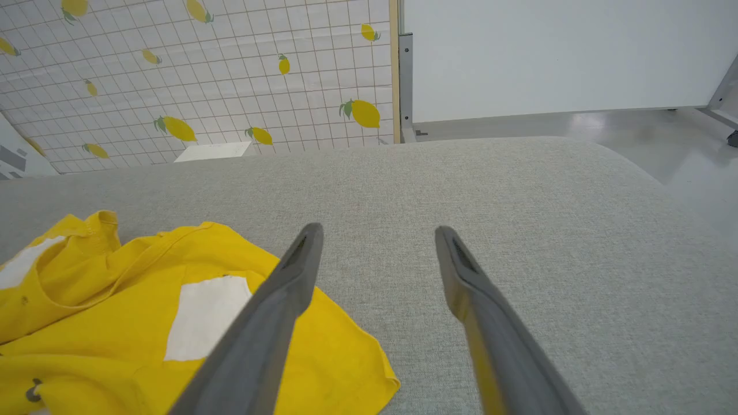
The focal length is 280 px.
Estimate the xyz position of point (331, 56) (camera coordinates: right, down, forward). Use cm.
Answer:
(-9.8, -38.8, 72.6)

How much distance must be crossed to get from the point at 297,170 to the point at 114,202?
0.22 m

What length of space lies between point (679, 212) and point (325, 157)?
0.39 metres

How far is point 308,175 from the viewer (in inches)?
13.13

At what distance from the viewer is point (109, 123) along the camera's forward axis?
85.0 cm

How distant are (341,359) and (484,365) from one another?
0.430ft

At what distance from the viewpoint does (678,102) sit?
937mm

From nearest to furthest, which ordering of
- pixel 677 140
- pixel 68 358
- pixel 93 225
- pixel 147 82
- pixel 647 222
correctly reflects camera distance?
pixel 68 358 → pixel 93 225 → pixel 647 222 → pixel 147 82 → pixel 677 140

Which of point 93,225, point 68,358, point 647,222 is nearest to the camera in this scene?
point 68,358

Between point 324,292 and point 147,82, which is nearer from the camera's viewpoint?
point 324,292

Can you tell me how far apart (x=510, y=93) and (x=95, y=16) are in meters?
1.19

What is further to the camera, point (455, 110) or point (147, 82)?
point (455, 110)

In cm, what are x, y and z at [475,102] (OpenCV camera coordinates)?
(36.4, -35.8, 96.8)

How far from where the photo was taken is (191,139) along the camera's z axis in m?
0.89

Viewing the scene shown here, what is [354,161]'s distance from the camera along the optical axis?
0.35 metres

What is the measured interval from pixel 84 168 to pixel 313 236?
1.32m

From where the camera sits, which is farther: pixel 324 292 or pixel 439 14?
pixel 439 14

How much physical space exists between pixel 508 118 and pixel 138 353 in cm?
112.8

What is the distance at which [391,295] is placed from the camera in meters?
0.20

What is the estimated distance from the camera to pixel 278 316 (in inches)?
2.78

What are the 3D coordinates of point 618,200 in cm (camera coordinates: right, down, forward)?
(25.7, -0.7, 28.7)

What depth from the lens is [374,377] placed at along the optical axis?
16.5 centimetres

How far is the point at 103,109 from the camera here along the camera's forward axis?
32.20 inches
